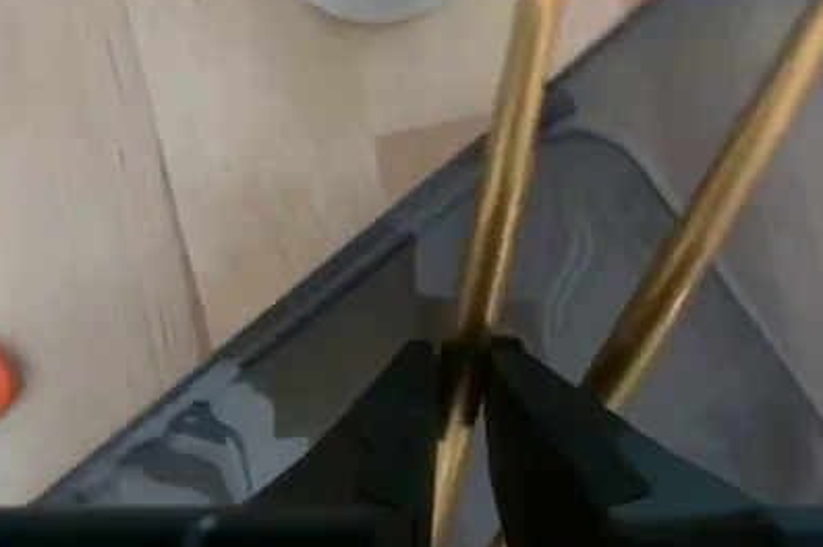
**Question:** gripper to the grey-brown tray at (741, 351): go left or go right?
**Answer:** right

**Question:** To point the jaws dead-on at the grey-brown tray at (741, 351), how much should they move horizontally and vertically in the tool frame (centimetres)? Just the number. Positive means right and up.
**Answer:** 7.3, -2.6

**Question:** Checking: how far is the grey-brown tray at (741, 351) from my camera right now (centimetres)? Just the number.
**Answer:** 16.7

